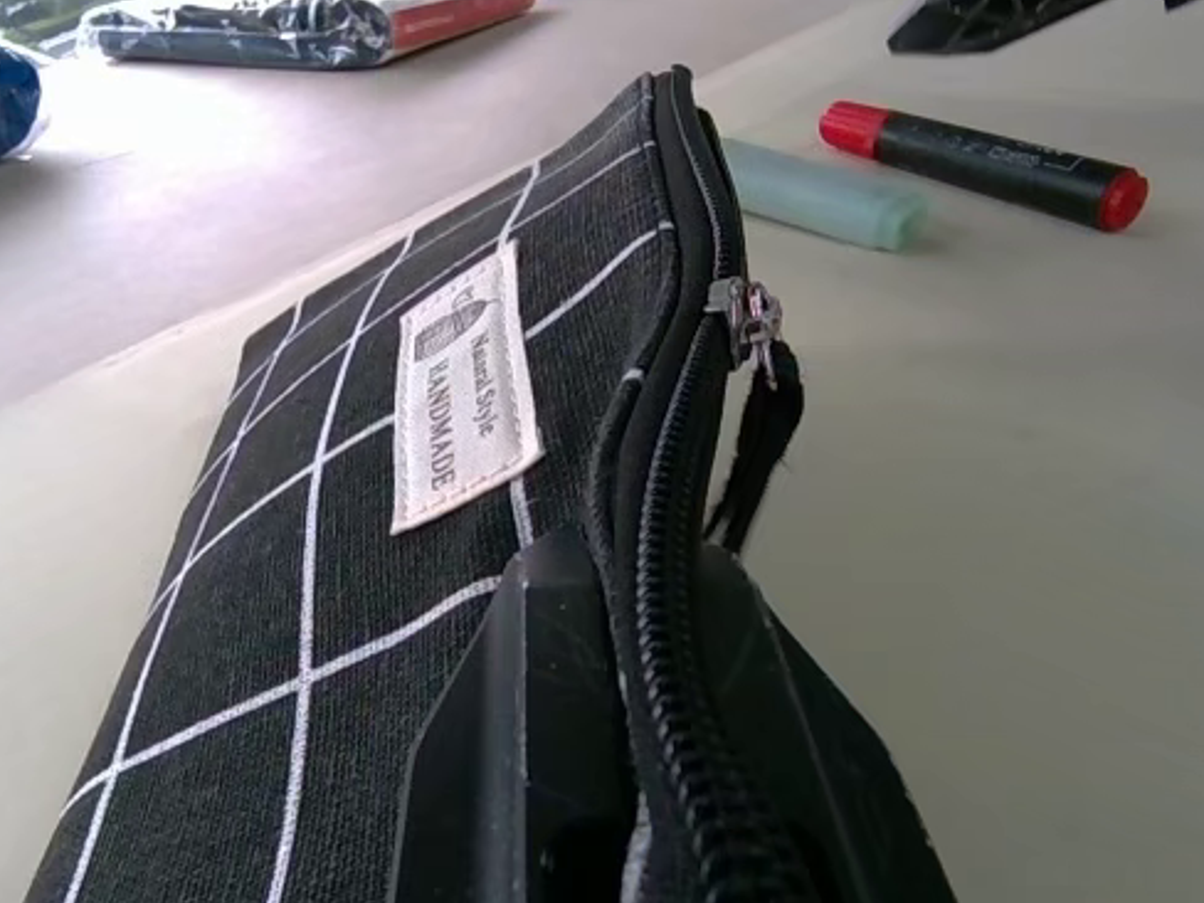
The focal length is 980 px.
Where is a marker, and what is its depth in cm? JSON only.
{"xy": [1101, 193], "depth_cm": 26.9}
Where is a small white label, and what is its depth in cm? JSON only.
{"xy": [465, 391], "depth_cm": 14.7}
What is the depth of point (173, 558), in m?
0.180
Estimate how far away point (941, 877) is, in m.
0.061
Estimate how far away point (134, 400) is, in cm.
24.8
